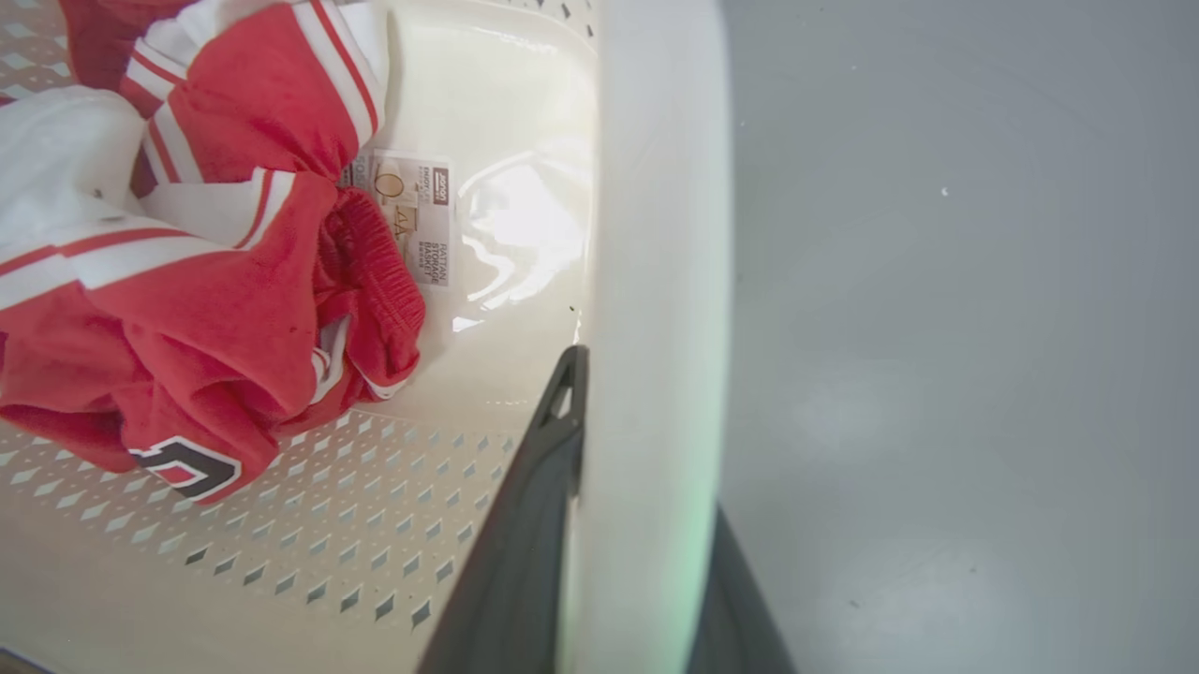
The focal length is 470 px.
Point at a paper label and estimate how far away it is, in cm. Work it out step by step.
Pixel: (401, 179)
Opposite edges: (375, 150), (453, 250)
Span in the image = sqrt((453 - 375)^2 + (250 - 150)^2) = 127 px
Actual span: about 5.6 cm
Depth = focal length * actual span / span in the image = 470 * 5.6 / 127 = 20.7 cm
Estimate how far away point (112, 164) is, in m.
0.147
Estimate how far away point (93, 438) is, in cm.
15.7
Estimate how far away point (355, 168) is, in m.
0.210
